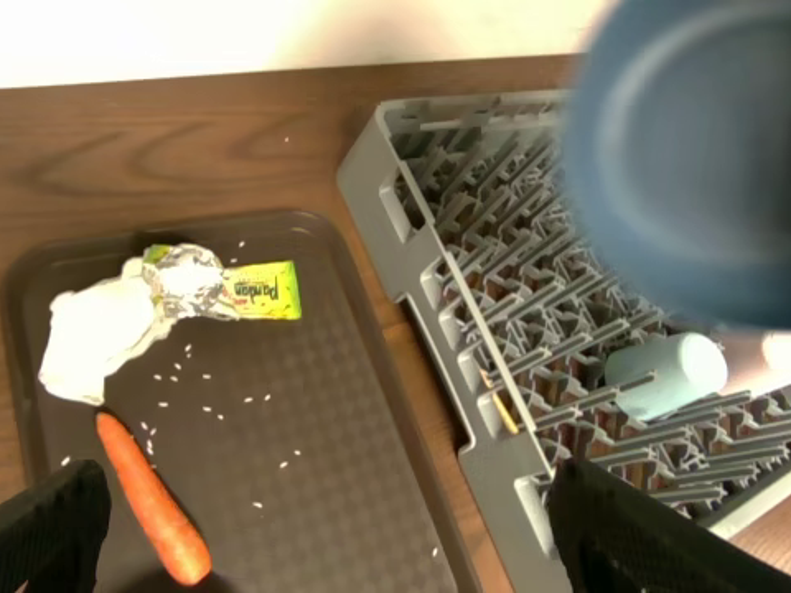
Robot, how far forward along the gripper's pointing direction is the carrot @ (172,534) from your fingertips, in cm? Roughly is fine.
roughly 18 cm
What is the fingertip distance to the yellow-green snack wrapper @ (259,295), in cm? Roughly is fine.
roughly 39 cm
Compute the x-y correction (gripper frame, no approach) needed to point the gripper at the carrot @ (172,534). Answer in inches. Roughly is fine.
4 in left, 9 in down
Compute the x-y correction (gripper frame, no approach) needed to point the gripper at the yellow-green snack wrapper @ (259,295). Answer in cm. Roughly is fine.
7 cm left, 14 cm down
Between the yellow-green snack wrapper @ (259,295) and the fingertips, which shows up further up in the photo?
the yellow-green snack wrapper @ (259,295)
